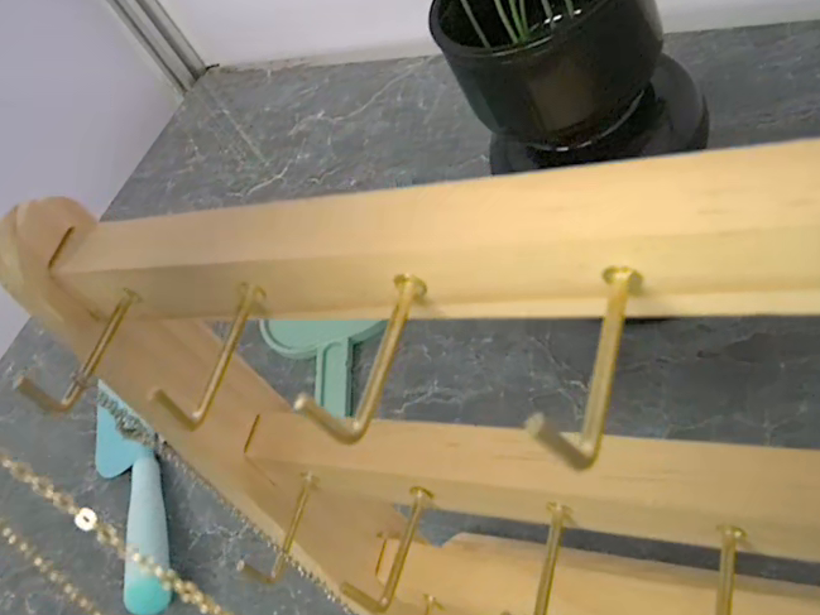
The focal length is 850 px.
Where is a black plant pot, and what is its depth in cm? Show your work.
Pixel: (572, 96)
Endpoints: (464, 94), (658, 18)
Apparent size = √((658 − 464)² + (94 − 18)²) = 208 px
Physical size ≈ 7.9 cm
Depth = focal length × physical size / apparent size = 850 × 7.9 / 208 = 32.3 cm
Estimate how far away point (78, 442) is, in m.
0.61
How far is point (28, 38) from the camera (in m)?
0.81
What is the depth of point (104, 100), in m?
0.87
